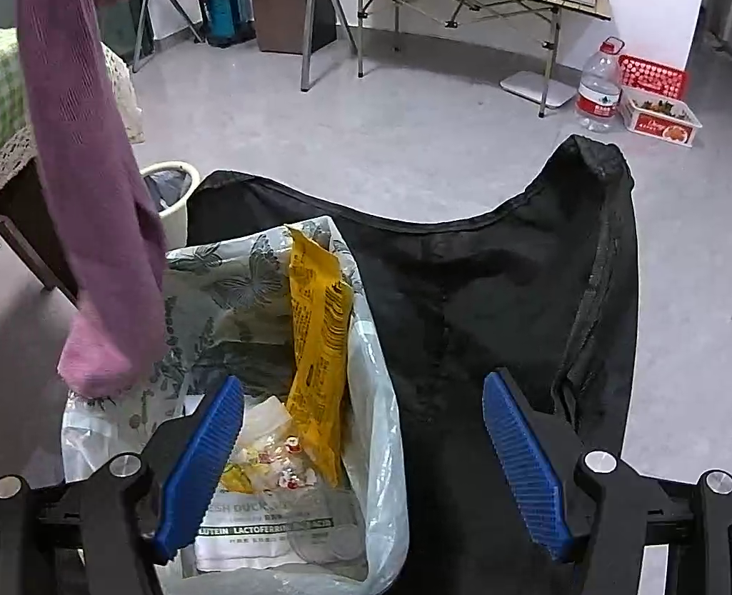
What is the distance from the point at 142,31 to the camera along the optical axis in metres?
2.186

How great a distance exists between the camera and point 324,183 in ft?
4.247

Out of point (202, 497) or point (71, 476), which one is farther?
point (71, 476)

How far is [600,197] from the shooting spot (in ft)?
0.750

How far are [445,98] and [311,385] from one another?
5.281 feet

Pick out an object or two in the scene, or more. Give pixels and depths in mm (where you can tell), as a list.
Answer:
- pale patterned bag (383, 433): 226 mm
- small white bin (172, 197)
- yellow wrapper (318, 347): 300 mm

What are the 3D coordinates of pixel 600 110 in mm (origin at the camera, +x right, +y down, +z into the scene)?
(916, -709, 1429)

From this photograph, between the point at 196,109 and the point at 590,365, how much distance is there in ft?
6.313

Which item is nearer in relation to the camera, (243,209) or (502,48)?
(243,209)

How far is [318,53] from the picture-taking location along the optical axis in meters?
2.004

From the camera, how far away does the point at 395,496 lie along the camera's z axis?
0.670ft

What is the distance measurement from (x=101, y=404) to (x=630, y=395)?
0.337 m

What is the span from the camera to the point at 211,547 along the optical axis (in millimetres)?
312

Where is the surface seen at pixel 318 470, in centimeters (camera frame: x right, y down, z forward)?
(-4.0, 14.9, 35.7)

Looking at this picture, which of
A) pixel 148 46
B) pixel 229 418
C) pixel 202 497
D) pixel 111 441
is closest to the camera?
pixel 202 497

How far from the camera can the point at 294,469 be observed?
13.91 inches

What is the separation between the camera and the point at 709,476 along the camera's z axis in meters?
0.065

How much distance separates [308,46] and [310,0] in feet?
0.670
